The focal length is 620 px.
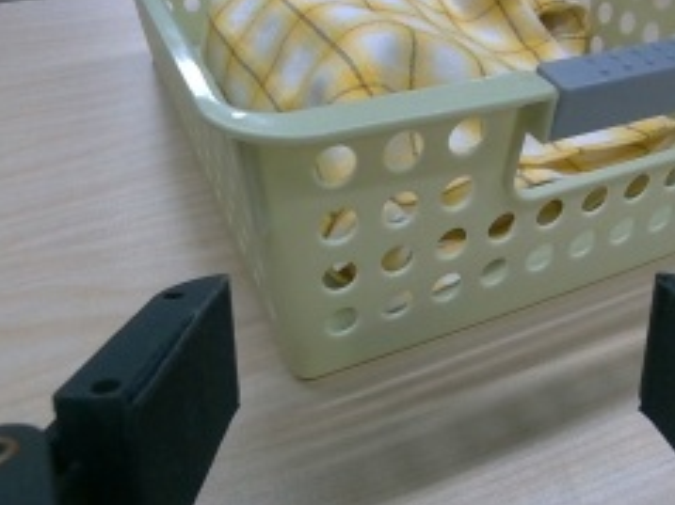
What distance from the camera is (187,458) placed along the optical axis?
0.272 feet

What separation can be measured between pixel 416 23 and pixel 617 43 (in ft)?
0.35

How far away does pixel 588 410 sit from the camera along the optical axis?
0.16 meters

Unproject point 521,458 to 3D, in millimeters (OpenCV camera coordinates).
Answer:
(46, 51, 147)

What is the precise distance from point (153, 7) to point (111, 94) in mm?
171

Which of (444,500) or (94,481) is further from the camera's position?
(444,500)

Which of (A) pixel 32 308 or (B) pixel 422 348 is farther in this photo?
(A) pixel 32 308

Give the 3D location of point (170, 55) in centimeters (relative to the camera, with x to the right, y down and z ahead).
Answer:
(-3.7, -4.4, 14.2)

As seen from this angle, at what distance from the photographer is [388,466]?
0.15 meters

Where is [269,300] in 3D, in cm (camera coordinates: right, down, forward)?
(-1.7, 1.3, 16.2)

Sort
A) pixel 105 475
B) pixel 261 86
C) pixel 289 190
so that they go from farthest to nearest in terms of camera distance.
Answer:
1. pixel 261 86
2. pixel 289 190
3. pixel 105 475

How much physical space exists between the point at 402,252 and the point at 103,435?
10.0 centimetres

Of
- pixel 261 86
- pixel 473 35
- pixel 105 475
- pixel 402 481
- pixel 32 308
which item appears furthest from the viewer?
pixel 473 35

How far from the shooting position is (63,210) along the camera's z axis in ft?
0.80

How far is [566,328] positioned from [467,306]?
3.4 centimetres

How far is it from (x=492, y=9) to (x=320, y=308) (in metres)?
0.21

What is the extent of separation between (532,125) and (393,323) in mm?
65

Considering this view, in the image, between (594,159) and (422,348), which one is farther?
(594,159)

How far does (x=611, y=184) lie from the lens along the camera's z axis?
0.532 feet

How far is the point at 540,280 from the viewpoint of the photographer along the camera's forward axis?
178 mm

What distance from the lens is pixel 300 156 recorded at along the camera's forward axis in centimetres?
12.0

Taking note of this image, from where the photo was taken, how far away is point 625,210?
6.78 inches

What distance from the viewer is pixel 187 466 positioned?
8.3 cm
